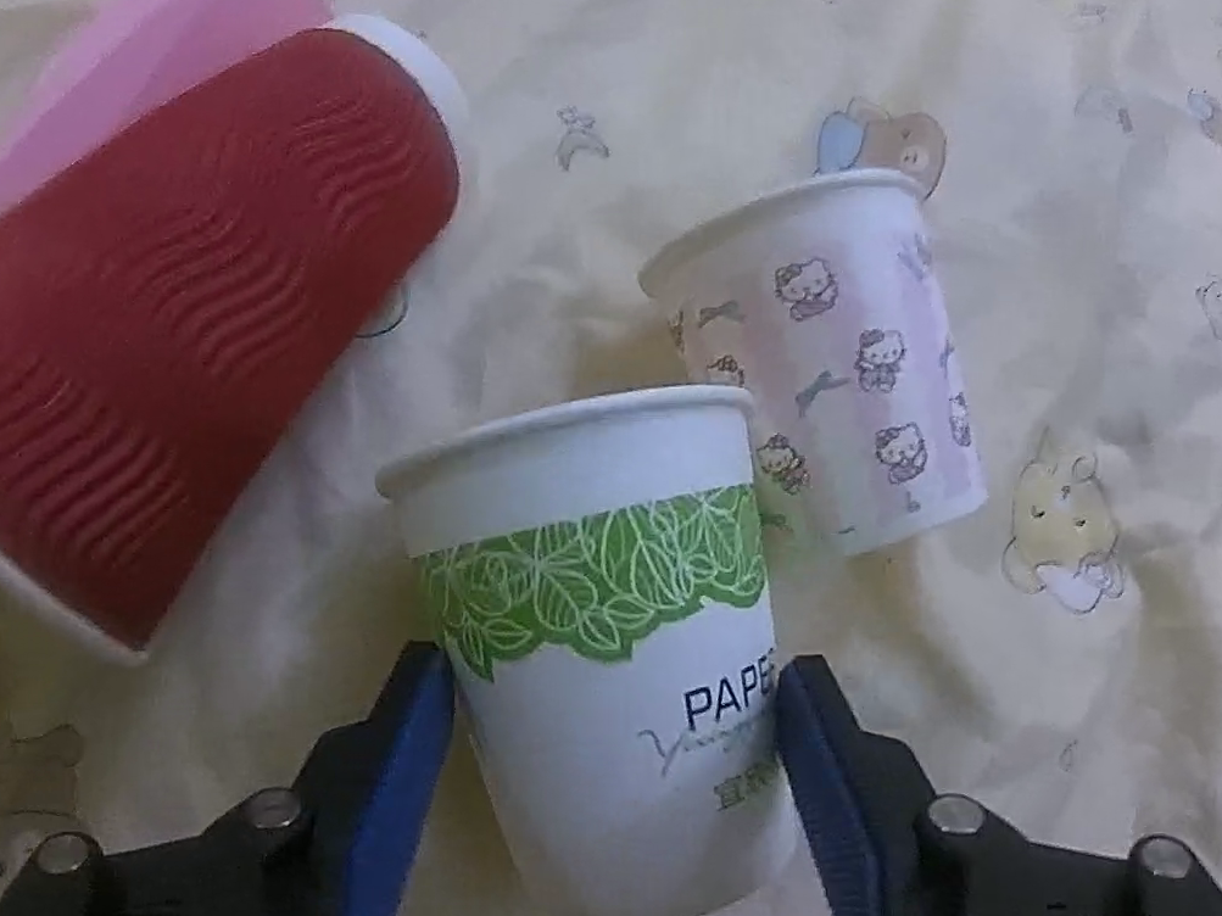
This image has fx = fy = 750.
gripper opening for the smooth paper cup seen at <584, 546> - 4.9 centimeters.
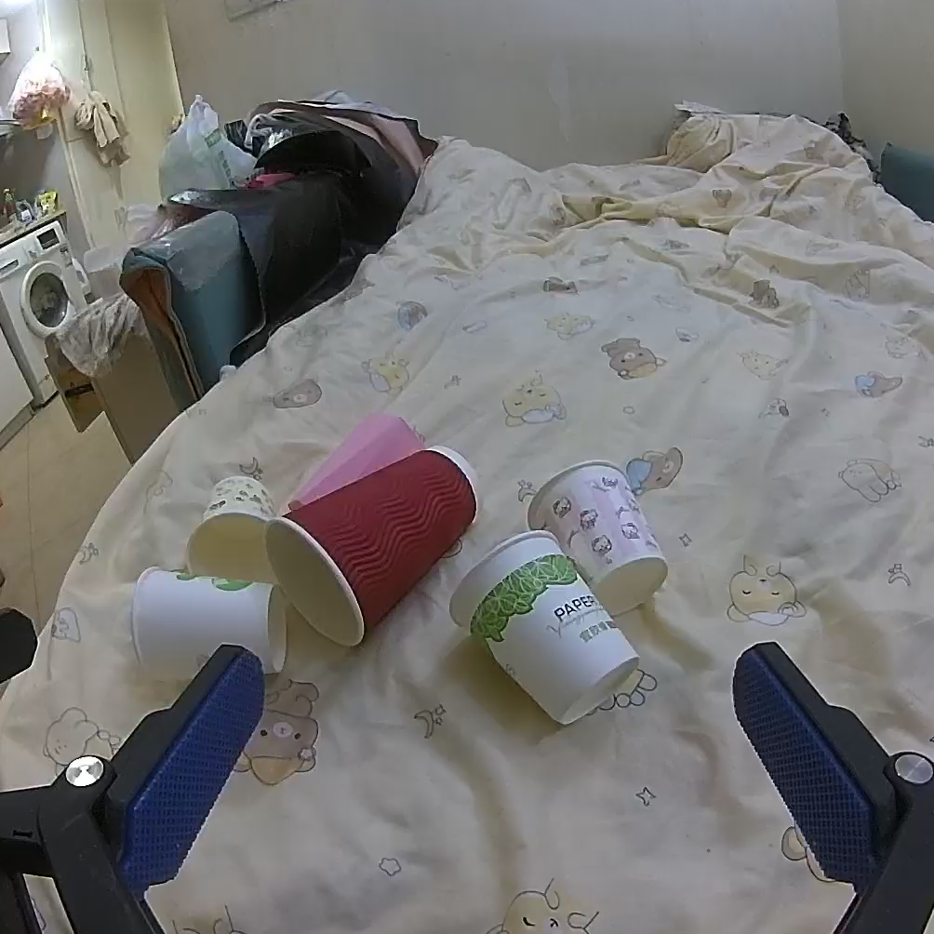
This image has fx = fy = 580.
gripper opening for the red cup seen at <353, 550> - 7.2 centimeters.
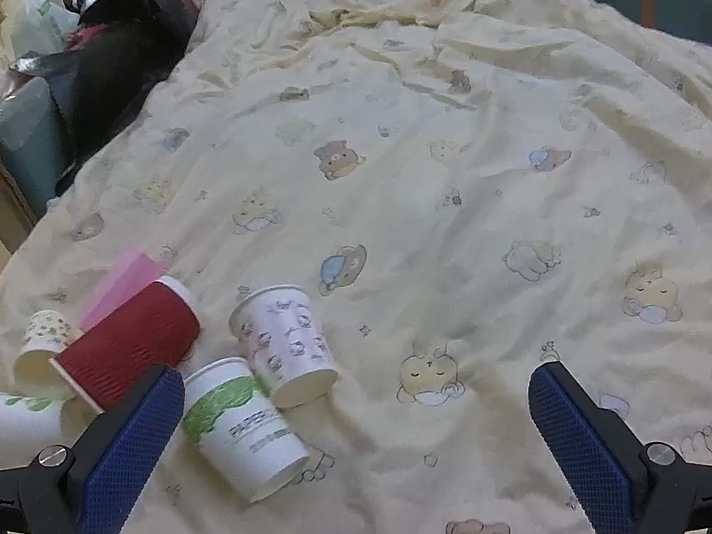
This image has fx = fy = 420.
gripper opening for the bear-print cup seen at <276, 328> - 5.6 centimeters.
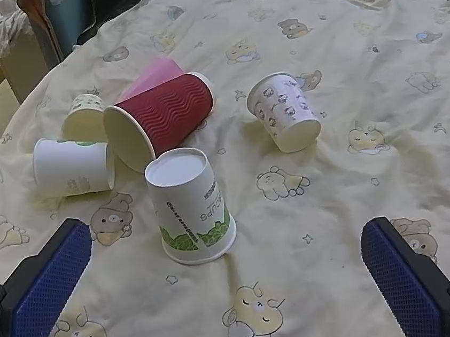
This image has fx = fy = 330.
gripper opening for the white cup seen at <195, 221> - 5.5 centimeters.
